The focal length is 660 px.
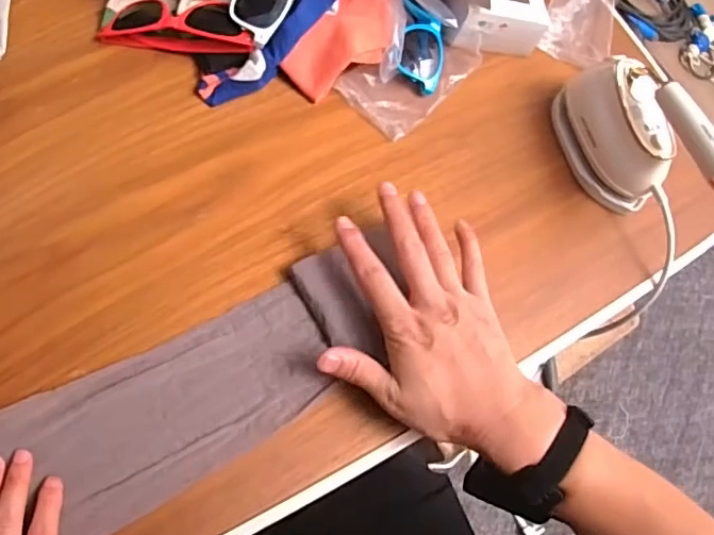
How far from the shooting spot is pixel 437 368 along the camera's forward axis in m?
0.43

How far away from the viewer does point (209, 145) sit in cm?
51.6

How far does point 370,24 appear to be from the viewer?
54.6cm

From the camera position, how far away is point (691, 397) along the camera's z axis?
1336mm

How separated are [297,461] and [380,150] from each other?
0.27 m

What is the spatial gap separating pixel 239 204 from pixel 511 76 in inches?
11.79

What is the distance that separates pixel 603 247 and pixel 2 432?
0.52 meters

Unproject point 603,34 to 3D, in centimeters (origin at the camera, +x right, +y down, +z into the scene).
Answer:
(28.2, -27.0, 67.3)

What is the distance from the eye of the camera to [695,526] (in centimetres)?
36.8

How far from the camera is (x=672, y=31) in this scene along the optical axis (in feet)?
5.54

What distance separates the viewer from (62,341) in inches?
17.37

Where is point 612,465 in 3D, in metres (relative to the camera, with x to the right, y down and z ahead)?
(0.172, 0.124, 0.395)

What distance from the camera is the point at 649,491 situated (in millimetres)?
381

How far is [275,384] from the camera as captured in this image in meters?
0.47

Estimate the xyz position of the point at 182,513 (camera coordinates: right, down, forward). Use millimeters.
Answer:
(-119, 168, 415)

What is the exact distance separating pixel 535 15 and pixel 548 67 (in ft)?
0.21
